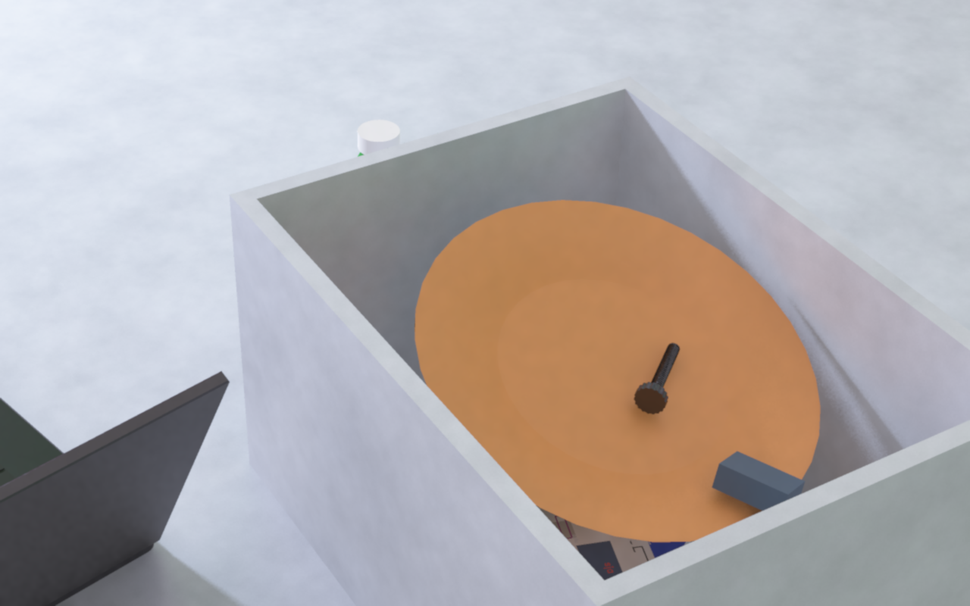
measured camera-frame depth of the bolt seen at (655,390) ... 1037 millimeters
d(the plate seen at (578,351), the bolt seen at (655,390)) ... 56 millimeters
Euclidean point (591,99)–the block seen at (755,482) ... 327 millimeters
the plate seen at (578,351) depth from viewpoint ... 1067 millimeters
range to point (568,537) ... 1134 millimeters
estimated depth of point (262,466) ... 1209 millimeters
